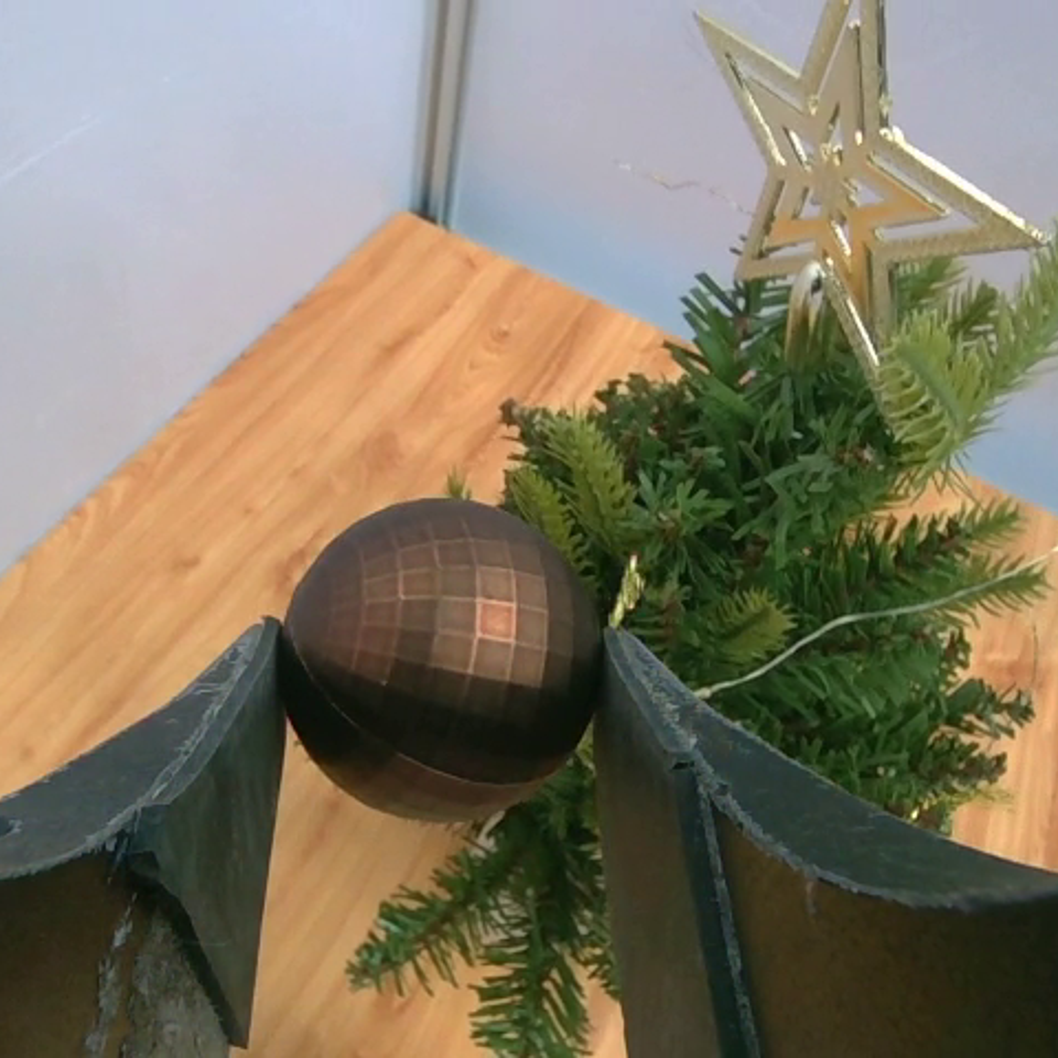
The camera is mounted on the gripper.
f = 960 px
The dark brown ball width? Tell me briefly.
Width-wise, the dark brown ball comes in at 4.4 cm.
